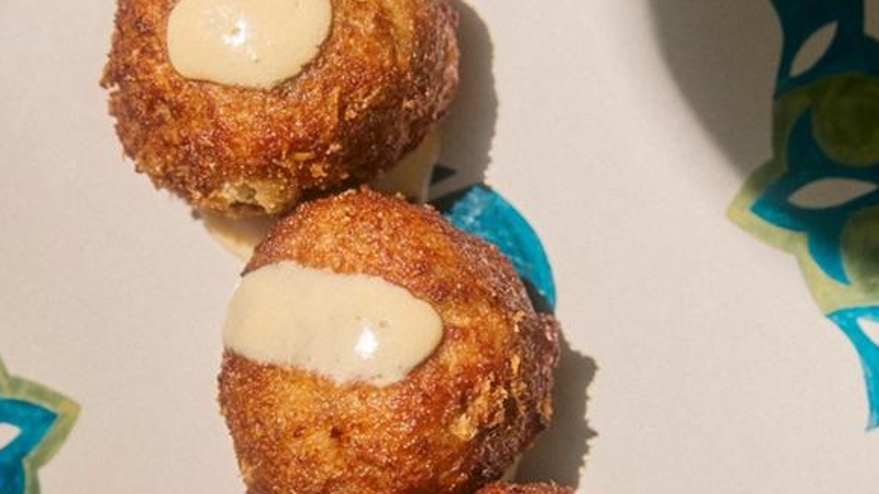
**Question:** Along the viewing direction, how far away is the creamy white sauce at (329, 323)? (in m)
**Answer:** 0.272

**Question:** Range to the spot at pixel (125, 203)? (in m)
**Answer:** 0.309

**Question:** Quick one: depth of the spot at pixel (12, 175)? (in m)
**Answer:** 0.310

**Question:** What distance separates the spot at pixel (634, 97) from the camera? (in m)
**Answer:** 0.308

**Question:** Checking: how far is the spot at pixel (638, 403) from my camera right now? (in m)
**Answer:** 0.303

